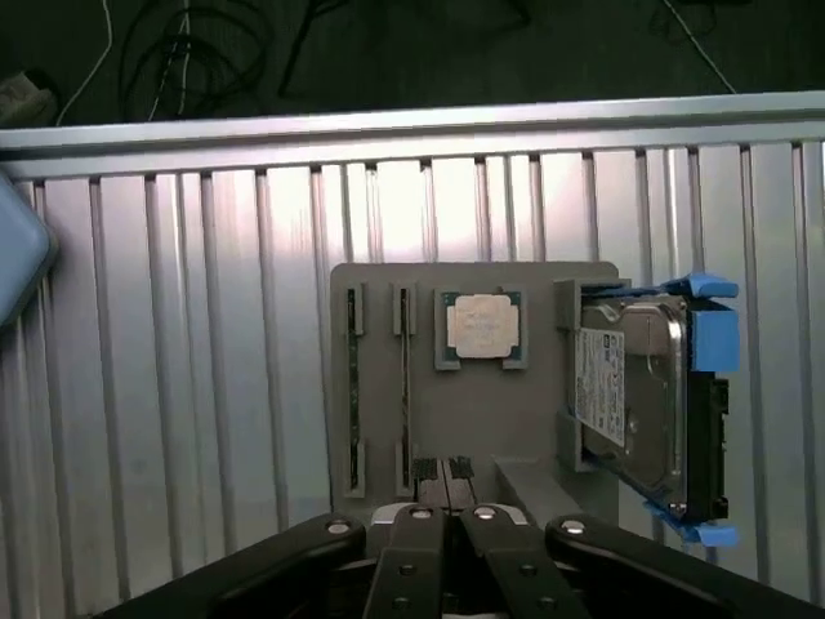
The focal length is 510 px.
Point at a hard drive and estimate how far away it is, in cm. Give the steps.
Pixel: (651, 413)
Edge pixels: (650, 295), (650, 499)
Span in pixels = 499 − 295 = 204 px
Physical span ≈ 9.8 cm
Depth = focal length × physical span ÷ span in pixels = 510 × 9.8 ÷ 204 = 24.5 cm
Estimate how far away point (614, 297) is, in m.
0.29
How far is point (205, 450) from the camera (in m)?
0.36
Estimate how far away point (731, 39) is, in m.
1.20
